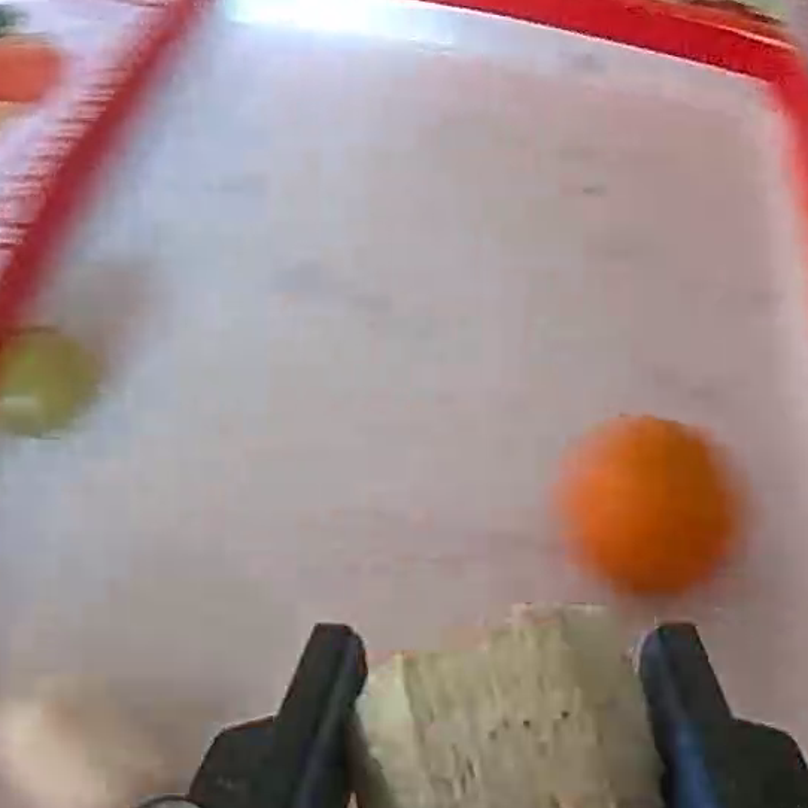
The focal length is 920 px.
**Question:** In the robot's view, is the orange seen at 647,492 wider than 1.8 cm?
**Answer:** Yes.

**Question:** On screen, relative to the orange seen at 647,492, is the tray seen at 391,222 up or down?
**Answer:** Up.

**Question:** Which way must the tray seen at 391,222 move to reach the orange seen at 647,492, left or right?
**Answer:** Right.

